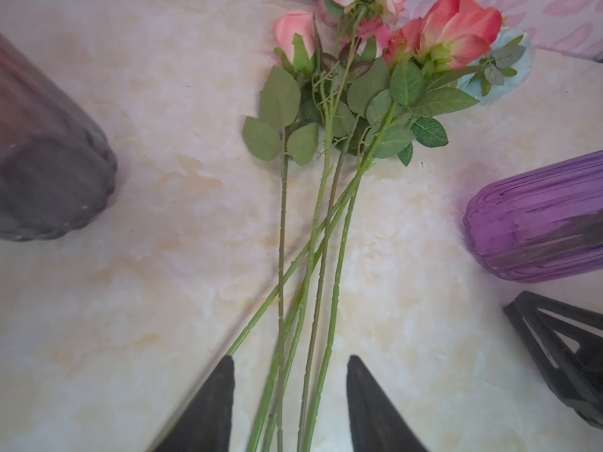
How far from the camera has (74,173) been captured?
159mm

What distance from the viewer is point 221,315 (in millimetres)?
209

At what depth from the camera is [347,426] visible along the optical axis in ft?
0.706

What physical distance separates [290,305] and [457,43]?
27.9 centimetres

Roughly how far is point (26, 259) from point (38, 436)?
115mm

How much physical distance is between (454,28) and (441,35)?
11mm

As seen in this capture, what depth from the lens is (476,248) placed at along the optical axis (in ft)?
0.933

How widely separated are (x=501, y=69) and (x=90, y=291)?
47.8cm

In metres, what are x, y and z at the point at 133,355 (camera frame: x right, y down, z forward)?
(-0.127, 0.092, 0.186)

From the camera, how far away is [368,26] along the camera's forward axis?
269 millimetres

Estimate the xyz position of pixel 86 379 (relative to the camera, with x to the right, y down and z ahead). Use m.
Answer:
(-0.155, 0.103, 0.174)

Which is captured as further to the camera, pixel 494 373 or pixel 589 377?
pixel 494 373

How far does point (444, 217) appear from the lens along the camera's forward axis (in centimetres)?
30.2

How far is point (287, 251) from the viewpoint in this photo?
0.787 ft

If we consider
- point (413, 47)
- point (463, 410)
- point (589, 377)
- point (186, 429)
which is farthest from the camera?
point (413, 47)

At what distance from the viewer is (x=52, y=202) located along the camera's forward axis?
0.513 feet

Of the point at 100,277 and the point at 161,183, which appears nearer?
the point at 100,277

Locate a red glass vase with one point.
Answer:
(15, 156)
